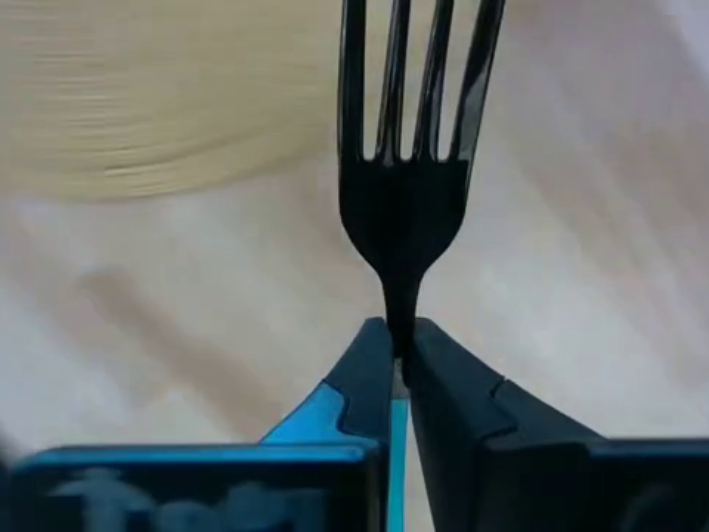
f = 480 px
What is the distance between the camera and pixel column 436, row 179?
0.095 m.
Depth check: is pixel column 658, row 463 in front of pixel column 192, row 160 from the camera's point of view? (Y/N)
Y.
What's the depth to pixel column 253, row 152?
0.138 m.
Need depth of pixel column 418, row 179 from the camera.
0.095 m.
